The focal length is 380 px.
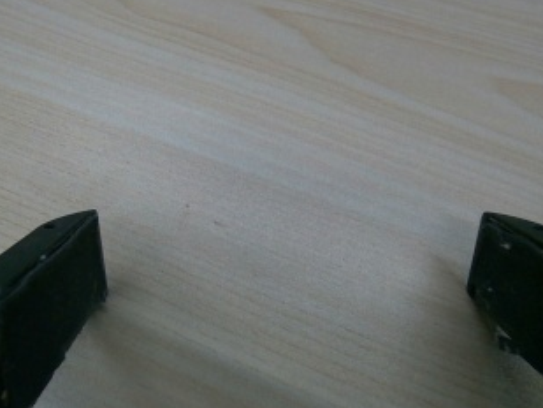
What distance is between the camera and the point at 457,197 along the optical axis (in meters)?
0.116

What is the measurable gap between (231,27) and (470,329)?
0.126 meters

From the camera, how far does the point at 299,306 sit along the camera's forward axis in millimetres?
99

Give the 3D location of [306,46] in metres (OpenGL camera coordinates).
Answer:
(0.013, 0.058, -0.140)

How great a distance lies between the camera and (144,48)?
0.448ft

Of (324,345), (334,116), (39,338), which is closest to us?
(39,338)

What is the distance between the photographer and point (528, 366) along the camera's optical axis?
96mm

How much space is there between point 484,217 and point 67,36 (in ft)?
0.486

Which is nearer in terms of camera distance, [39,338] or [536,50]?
[39,338]

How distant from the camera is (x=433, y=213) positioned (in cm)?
11.3

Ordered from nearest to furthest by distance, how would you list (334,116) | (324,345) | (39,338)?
(39,338) < (324,345) < (334,116)

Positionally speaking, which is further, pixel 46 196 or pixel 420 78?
pixel 420 78

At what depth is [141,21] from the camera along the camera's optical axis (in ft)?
0.467

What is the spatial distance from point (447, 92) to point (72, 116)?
0.126 meters

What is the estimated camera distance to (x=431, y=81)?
0.444 feet

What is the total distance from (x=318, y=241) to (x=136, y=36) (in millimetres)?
102

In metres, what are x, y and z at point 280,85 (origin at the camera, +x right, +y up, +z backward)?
(0.003, 0.041, -0.132)

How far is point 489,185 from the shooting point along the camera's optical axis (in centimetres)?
11.8

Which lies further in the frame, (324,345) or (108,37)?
(108,37)

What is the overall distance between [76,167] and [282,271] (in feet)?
0.229

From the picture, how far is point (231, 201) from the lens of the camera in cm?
11.2

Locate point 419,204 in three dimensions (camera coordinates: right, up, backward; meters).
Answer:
(0.043, 0.000, -0.114)

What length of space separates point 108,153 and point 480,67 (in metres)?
0.132
